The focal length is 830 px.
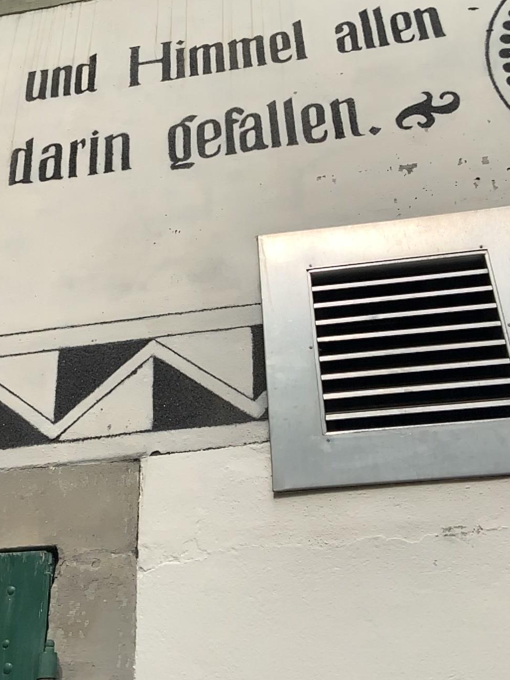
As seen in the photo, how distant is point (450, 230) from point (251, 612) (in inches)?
33.1

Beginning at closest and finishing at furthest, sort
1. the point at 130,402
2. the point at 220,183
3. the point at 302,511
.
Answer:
the point at 302,511
the point at 130,402
the point at 220,183

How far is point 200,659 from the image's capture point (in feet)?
4.67

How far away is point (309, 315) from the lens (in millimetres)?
1694

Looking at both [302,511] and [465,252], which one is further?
[465,252]

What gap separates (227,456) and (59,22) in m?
1.36

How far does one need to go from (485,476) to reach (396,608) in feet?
0.90

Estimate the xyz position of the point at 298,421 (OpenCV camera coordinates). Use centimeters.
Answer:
(8, 15, 155)

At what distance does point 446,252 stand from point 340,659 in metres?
0.80

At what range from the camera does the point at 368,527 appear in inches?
57.8

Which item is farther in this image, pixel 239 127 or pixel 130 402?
pixel 239 127

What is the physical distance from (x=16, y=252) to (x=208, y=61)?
26.7 inches

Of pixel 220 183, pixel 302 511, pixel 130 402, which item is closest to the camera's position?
pixel 302 511

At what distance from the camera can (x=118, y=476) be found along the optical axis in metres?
1.60

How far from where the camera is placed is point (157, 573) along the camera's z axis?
150 cm

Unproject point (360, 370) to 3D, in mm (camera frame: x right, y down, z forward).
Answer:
(205, 58, 1631)

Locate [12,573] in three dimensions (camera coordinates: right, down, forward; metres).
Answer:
(-0.44, 0.42, 1.54)

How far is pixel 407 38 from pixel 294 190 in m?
0.51

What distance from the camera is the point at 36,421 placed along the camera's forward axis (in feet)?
5.50

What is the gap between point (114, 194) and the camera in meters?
1.89

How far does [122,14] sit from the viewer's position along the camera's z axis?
2.19 metres

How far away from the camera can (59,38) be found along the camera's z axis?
2193 millimetres
